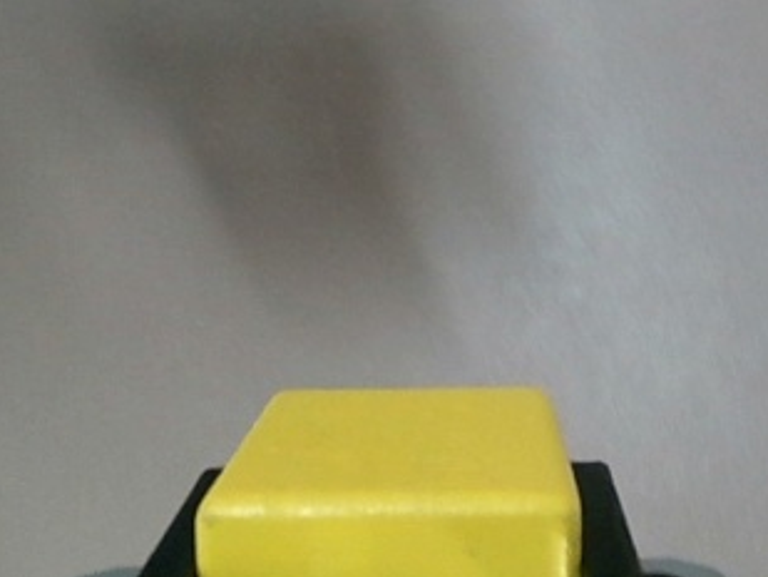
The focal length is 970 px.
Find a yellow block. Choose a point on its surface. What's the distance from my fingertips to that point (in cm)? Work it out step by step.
Where the fingertips would meet: pixel (405, 511), depth ~ 16.4 cm
Yellow block: pixel (388, 530), depth ~ 12.7 cm
Forward = object depth - fingertip depth = 12.7 - 16.4 = -3.7 cm
Right of the fingertips ~ 0.0 cm
Down from the fingertips ~ -1.1 cm
Distance = sqrt(forward**2 + right**2 + down**2) = sqrt((-3.7)**2 + 0.0**2 + (-1.1)**2) = 3.9 cm
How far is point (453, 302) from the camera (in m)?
0.306
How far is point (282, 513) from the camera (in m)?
0.128
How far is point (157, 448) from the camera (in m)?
0.309
